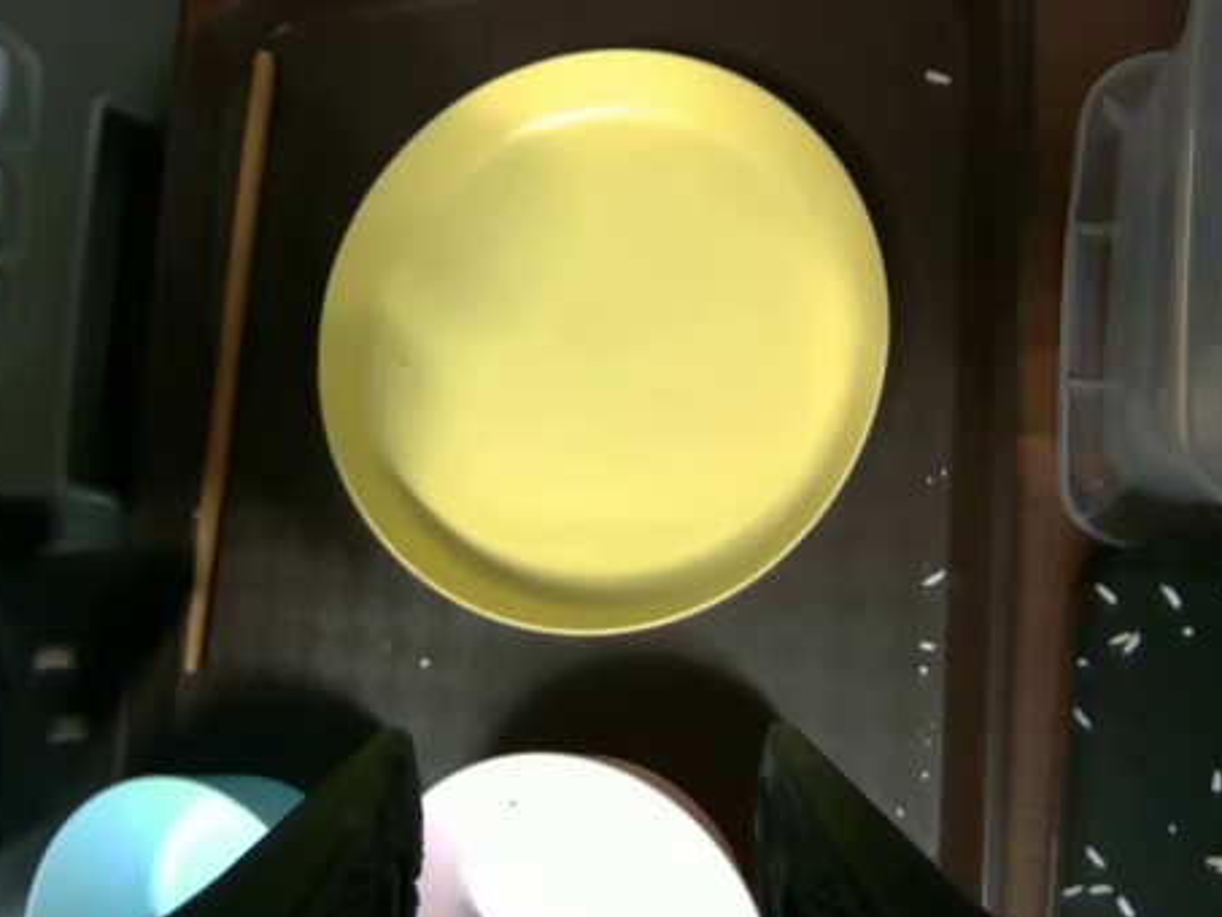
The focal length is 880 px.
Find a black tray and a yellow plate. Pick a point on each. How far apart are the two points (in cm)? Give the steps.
Black tray: at (667, 697), depth ≈ 27.7 cm
Yellow plate: at (605, 314), depth ≈ 29.1 cm
Difference across the image ≈ 12.5 cm
Depth difference = 29.1 - 27.7 = 1.4 cm
Total distance = sqrt(difference across the image^2 + depth difference^2) = sqrt(12.5^2 + 1.4^2) = 12.6 cm
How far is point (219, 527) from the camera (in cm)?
33.1
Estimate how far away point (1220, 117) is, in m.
0.16
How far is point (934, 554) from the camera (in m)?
0.26
